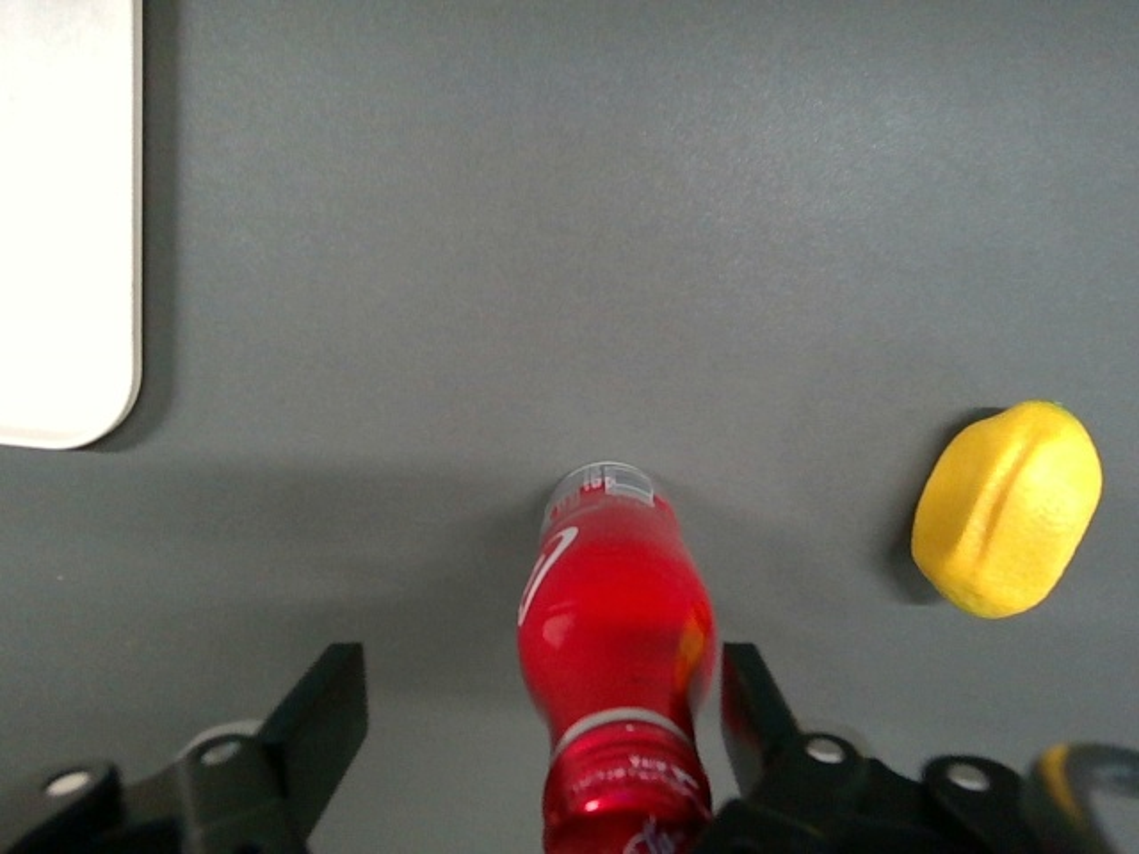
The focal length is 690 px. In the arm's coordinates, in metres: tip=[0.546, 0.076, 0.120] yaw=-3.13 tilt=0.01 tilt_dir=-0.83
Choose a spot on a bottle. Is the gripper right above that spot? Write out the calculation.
Bottle: pixel (614, 612)
Going straight down, the gripper lands at: (534, 663)
Gap right in the picture ~ 0.018 m
Gap up in the picture ~ 0.017 m
Picture right, in the arm's axes = (cos(yaw), sin(yaw)) = (cos(-3.13), sin(-3.13)) = (-1.000, -0.012)
Picture up, in the arm's axes = (-sin(yaw), cos(yaw)) = (0.012, -1.000)
Move = gap right * picture right + gap up * picture up = 0.018 * (-1.000, -0.012) + 0.017 * (0.012, -1.000) = (-0.018, -0.017) m
New position = tip + move = (0.546, 0.076) + (-0.018, -0.017) = (0.528, 0.059) m
Distance to move = sqrt((-0.018)**2 + (-0.017)**2) = 0.025 m
Lined up (within 0.02 m)? 0.025 >= 0.02, so no
